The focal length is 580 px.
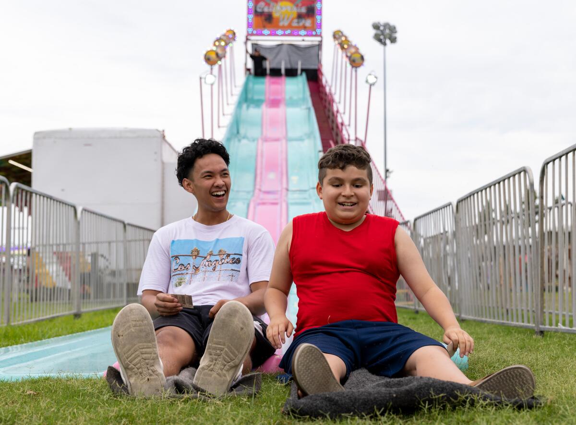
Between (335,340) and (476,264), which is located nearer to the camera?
(335,340)

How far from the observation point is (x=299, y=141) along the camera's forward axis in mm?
14375

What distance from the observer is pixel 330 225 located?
2814 mm

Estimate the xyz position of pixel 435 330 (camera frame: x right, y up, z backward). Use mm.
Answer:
(1289, -1035, -5039)

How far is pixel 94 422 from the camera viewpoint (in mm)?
1959

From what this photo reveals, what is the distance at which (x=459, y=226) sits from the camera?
636 cm

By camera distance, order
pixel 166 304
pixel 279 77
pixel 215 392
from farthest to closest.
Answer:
pixel 279 77, pixel 166 304, pixel 215 392

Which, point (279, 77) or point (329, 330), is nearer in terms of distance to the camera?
point (329, 330)

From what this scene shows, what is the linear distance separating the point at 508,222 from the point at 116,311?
17.9 feet

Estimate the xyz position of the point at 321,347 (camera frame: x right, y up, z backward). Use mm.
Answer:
(136, -550, -2338)

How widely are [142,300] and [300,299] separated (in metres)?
0.96

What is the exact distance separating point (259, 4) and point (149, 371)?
73.8 feet

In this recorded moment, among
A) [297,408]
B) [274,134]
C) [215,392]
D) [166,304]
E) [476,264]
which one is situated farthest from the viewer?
[274,134]

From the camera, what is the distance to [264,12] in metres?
22.9

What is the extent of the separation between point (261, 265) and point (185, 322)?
0.54 m

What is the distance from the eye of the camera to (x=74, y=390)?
2.56 meters

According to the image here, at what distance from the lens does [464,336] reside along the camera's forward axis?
2215mm

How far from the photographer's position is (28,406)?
223 cm

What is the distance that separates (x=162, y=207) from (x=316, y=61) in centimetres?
1197

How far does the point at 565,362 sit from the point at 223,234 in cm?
194

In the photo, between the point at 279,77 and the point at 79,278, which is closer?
the point at 79,278

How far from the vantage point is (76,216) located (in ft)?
23.5

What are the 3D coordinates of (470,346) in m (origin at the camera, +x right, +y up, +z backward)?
(0.70, -0.51, -2.20)
